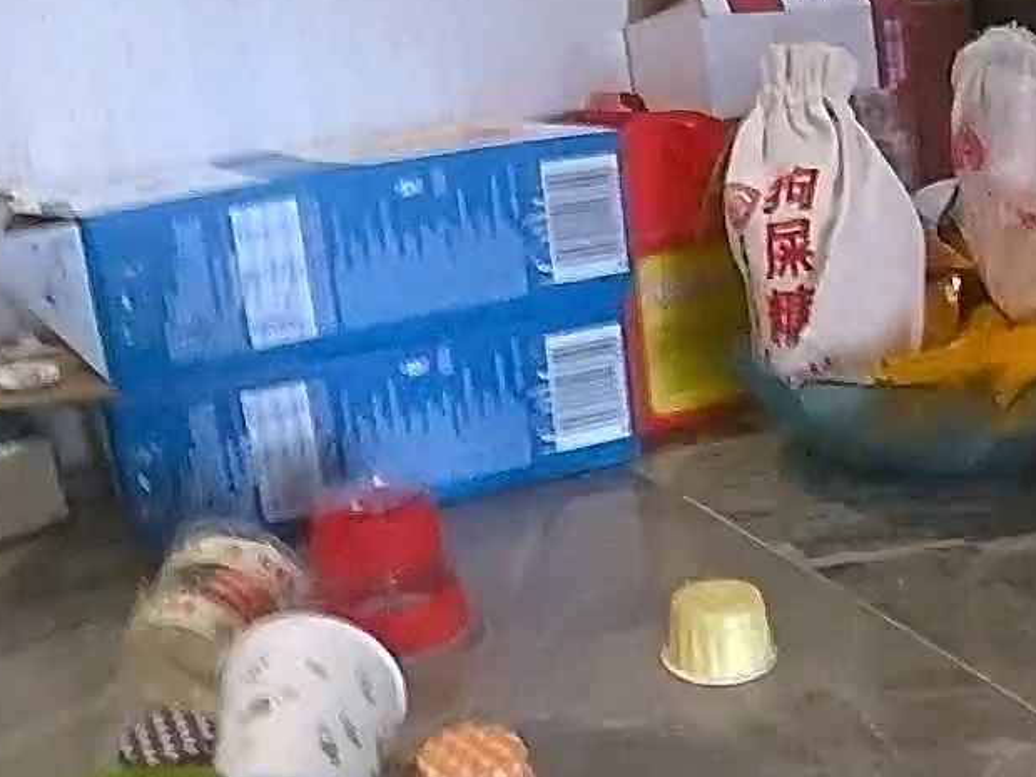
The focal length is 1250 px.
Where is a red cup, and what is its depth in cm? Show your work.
Pixel: (388, 563)
Endpoints: (353, 488), (411, 655)
Size in pixels = √((411 - 353)² + (655 - 488)²) = 177 px
Physical size ≈ 8.0 cm
Distance from the camera = focal length × physical size / size in pixels = 1250 × 8.0 / 177 = 56.5 cm
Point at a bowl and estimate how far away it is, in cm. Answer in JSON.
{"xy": [923, 405], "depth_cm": 58.6}
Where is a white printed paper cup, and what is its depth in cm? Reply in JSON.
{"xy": [313, 731], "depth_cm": 41.3}
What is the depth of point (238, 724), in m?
0.422
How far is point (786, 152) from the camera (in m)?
0.645
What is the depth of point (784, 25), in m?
0.863
